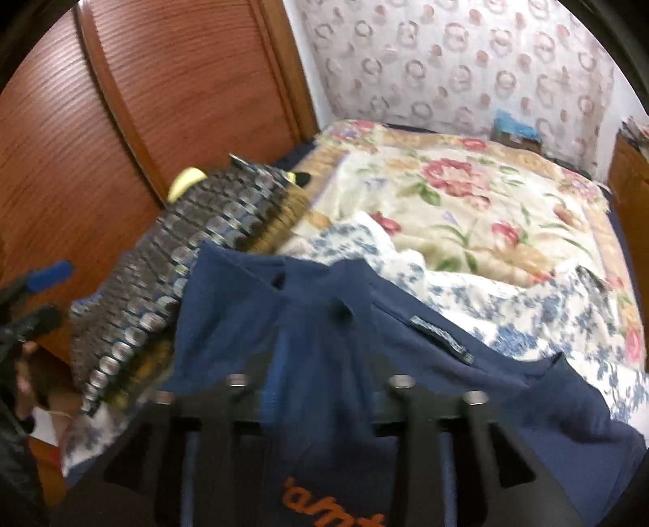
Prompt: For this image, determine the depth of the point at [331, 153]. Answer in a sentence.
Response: The camera is 38.0 inches from the point at [331, 153].

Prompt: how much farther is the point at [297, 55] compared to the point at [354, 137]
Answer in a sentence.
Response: Depth difference is 15.2 inches.

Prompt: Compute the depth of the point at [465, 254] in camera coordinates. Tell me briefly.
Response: Somewhere near 20.5 inches.

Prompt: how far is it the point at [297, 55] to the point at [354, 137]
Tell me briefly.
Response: Just about 46.4 inches.

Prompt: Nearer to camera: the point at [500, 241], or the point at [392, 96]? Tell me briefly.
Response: The point at [500, 241], by the look of it.

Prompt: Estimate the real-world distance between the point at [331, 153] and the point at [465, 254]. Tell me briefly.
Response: Estimated: 27.5 inches.

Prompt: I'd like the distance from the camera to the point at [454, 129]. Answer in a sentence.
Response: It's about 55.3 inches away.

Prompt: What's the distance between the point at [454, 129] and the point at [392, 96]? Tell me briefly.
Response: Looks like 20.5 inches.

